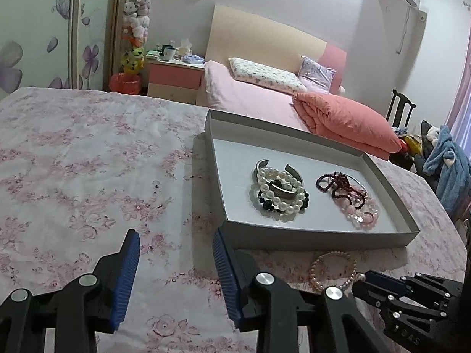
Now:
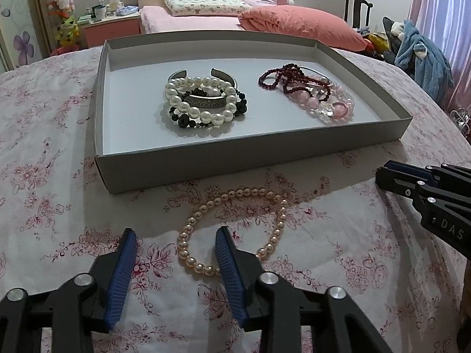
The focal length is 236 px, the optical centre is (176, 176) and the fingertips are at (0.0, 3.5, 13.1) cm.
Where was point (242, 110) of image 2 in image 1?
[305, 205]
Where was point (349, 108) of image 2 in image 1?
[375, 218]
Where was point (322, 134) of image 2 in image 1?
[353, 236]
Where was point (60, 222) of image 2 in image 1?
[173, 257]
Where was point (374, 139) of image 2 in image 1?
[387, 244]
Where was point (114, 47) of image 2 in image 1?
[213, 117]
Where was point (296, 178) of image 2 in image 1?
[331, 264]
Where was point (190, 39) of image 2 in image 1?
[270, 130]
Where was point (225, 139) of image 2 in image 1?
[296, 229]
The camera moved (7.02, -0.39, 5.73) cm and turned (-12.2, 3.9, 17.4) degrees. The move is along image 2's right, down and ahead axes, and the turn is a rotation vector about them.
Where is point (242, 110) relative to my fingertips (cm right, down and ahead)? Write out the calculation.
Same point in image 1: (305, 205)
Lens distortion: too large to triangulate
Estimated depth: about 18.9 cm
Right of the camera: about 5.6 cm
Down from the camera: about -5.6 cm
Offset = (right, down, depth) - fingertips = (5.6, -5.6, 18.9) - (0.0, 3.5, 13.1) = (5.6, -9.1, 5.8) cm
Would the fingertips close on that exact spot? no
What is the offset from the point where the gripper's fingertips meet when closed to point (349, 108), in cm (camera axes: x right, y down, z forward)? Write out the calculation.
Same point in image 1: (375, 218)
Lens distortion: too large to triangulate
Estimated depth: about 19.9 cm
Right of the camera: about 18.9 cm
Down from the camera: about -7.3 cm
Offset = (right, down, depth) - fingertips = (18.9, -7.3, 19.9) - (0.0, 3.5, 13.1) = (18.9, -10.8, 6.8) cm
Would the fingertips close on that exact spot? no
